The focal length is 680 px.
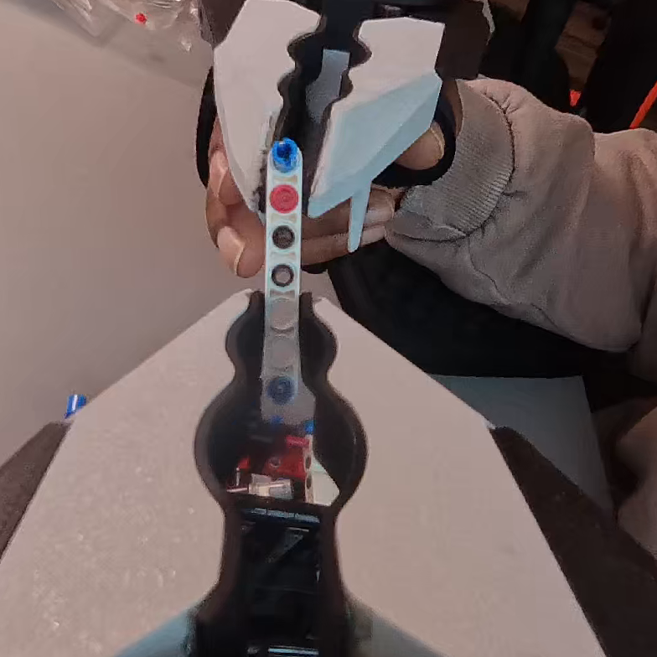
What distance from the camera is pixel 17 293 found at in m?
0.300

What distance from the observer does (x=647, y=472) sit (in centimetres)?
35.4

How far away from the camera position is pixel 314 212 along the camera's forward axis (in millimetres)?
155

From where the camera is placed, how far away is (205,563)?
0.240 ft
